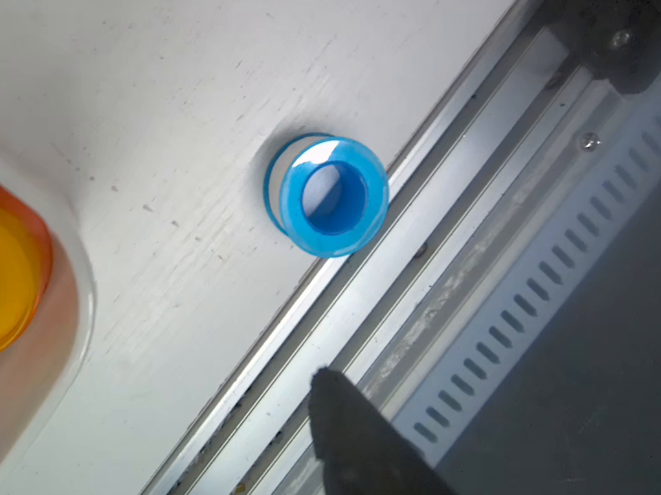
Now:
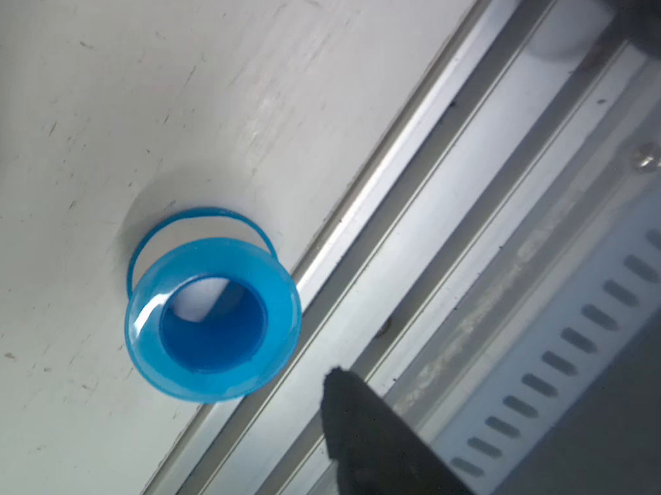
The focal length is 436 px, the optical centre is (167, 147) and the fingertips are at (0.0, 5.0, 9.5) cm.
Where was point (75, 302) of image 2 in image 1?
[227, 188]
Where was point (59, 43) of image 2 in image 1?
[254, 11]
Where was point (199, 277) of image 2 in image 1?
[329, 164]
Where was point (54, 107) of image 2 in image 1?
[243, 50]
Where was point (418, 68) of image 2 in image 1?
[455, 69]
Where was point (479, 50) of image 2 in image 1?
[490, 64]
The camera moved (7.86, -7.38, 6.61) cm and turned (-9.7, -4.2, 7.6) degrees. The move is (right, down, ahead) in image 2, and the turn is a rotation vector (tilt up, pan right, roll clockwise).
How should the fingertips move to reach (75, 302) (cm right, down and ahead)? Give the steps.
In image 1: (227, 188)
Lens distortion: small
With the camera's turn undone = (227, 188) rotated by (9.7, 4.2, -7.6) degrees = (260, 104)
Shift in y = 104 - 302 = -198 px
Pixels from centre = 104 - 147 = -43 px
Depth = (focal length * move down - pixels from centre * move ahead) / shift = (436 * (-7.38) - (-43) * 6.61) / (-198) = (-3217.68 - (-284.23)) / (-198) = -2933.45 / (-198) = 14.8 cm
Right of the camera ~ -3.1 cm
Down from the camera ~ 4.9 cm
From the fingertips = (right, down, depth) - fingertips = (-3.1, 4.9, 14.8) - (0.0, 5.0, 9.5) = (-3.1, -0.1, 5.3) cm
If I closed now, would that point be between the fingertips? no
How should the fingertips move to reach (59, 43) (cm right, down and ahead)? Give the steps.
In image 1: (254, 11)
Lens distortion: small
With the camera's turn undone = (254, 11) rotated by (9.7, 4.2, -7.6) degrees = (270, -92)
Shift in x = 270 - 59 = 211 px
Pixels from centre = 270 - 167 = 103 px
Depth = (focal length * move right - pixels from centre * move ahead) / shift = (436 * 7.86 - 103 * 6.61) / 211 = (3426.96 - 680.83) / 211 = 2746.13 / 211 = 13.0 cm
Right of the camera ~ -3.2 cm
Down from the camera ~ -2.9 cm
From the fingertips = (right, down, depth) - fingertips = (-3.2, -2.9, 13.0) - (0.0, 5.0, 9.5) = (-3.2, -7.9, 3.5) cm
If I closed now, would that point be between the fingertips? no
